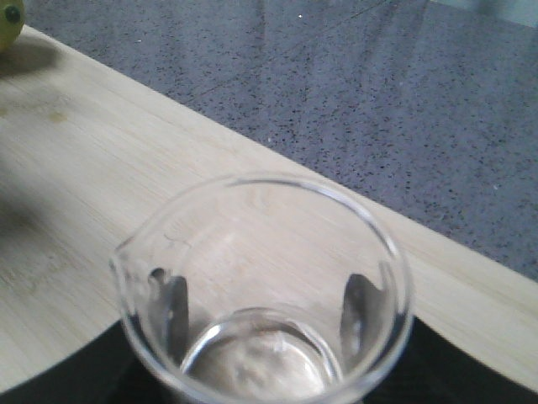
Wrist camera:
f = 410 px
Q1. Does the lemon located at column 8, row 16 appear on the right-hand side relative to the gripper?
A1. no

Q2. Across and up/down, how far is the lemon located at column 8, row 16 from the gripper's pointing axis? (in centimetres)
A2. left 13.9 cm, up 8.2 cm

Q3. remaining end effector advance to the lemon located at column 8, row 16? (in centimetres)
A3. about 14.3 cm

